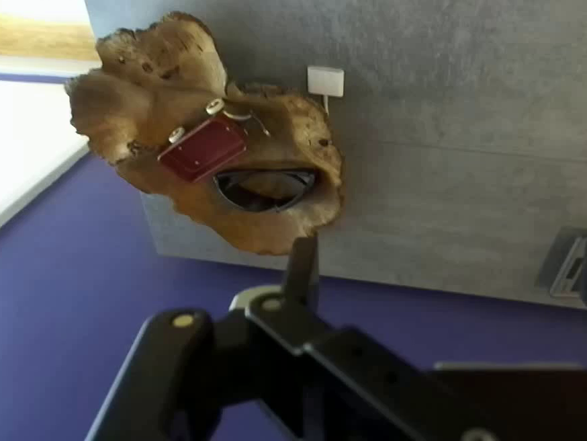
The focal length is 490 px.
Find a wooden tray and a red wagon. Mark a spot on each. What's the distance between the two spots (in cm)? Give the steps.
Wooden tray: pixel (148, 105), depth ≈ 53.0 cm
Red wagon: pixel (204, 151), depth ≈ 54.3 cm
Gap across the image ≈ 7.4 cm
Depth gap = 54.3 − 53.0 = 1.3 cm
Distance = √(gap across the image² + depth gap²) = √(7.4² + 1.3²) = 7.5 cm
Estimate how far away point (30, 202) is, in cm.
86.4
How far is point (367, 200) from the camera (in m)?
0.610
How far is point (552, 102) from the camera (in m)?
0.502
